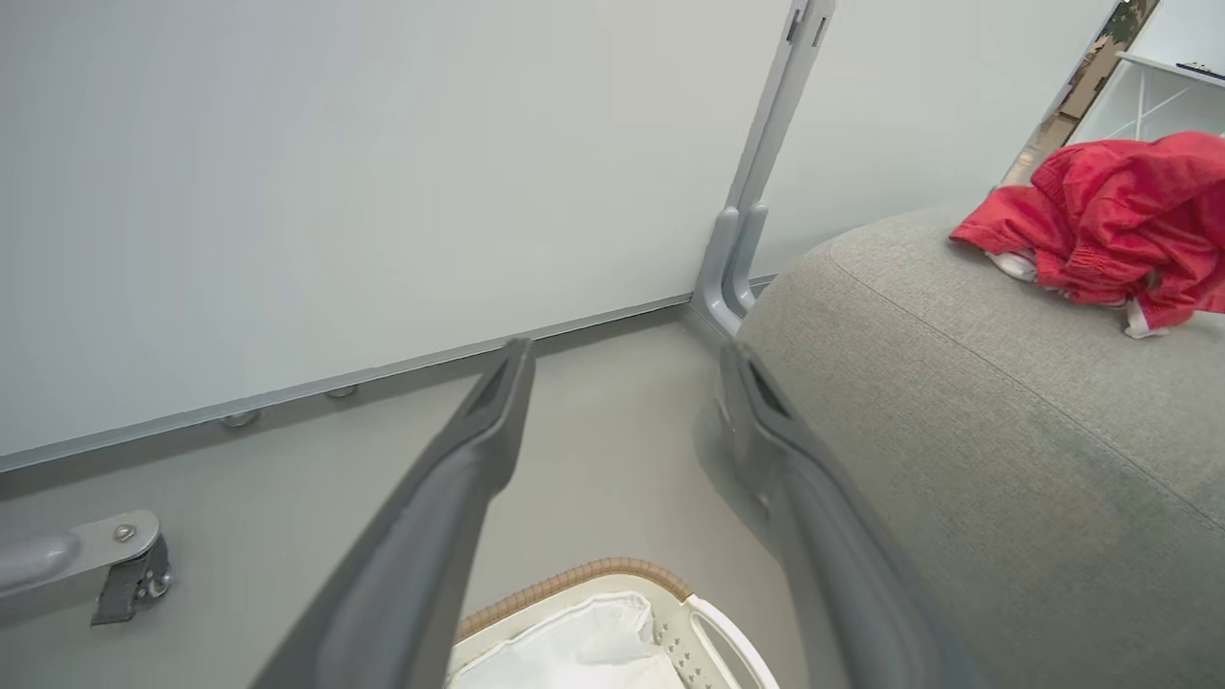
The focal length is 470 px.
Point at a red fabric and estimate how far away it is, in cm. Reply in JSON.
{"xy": [1116, 218], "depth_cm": 32.6}
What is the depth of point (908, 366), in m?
0.365
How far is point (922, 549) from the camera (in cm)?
37.0
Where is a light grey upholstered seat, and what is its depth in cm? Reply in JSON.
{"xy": [1022, 429], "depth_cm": 31.5}
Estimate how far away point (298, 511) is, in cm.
47.2
